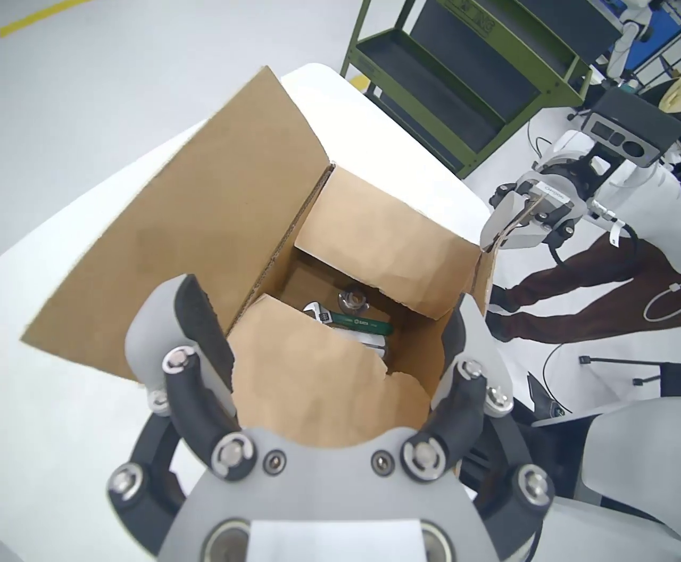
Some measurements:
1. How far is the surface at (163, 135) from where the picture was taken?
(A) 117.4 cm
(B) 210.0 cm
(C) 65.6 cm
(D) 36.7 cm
A
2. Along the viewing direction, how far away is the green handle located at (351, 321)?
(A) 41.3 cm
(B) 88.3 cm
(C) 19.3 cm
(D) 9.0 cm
A
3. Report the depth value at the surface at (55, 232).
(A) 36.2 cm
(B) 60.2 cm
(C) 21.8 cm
A
